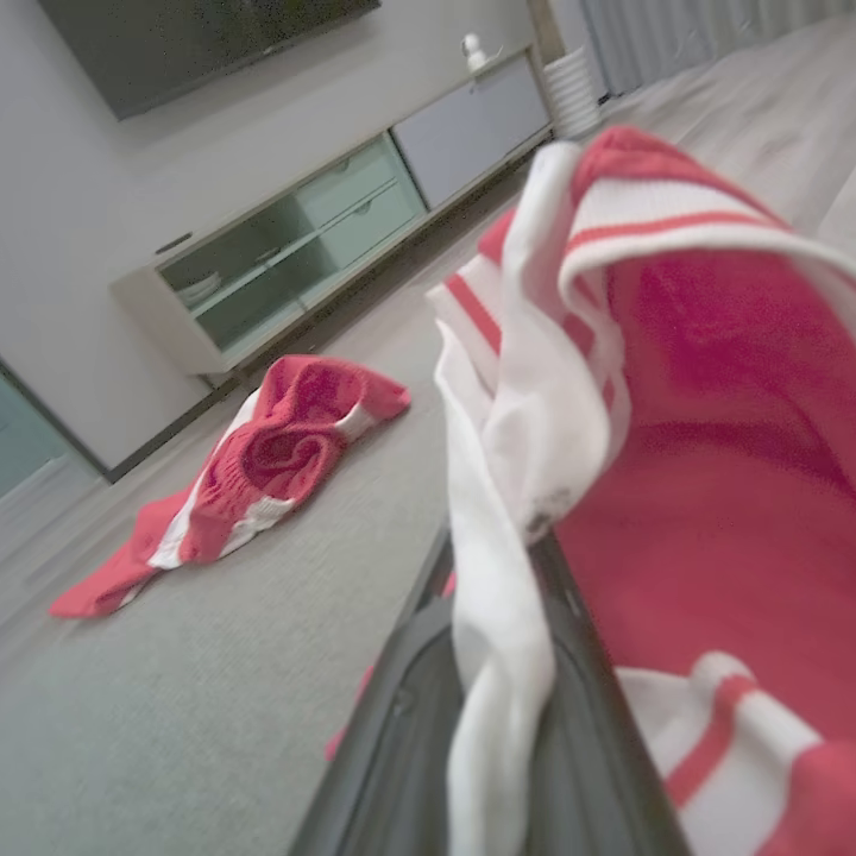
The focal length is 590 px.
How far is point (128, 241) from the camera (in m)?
1.851
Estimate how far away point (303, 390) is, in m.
0.387
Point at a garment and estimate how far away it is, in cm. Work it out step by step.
Pixel: (326, 400)
Edges: (88, 617), (360, 366)
Apparent span = √((360 - 88)² + (617 - 366)²) = 370 px
Real span ≈ 24.7 cm
Depth = focal length × real span / apparent span = 590 × 24.7 / 370 = 39.4 cm
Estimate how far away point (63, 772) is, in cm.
28.4
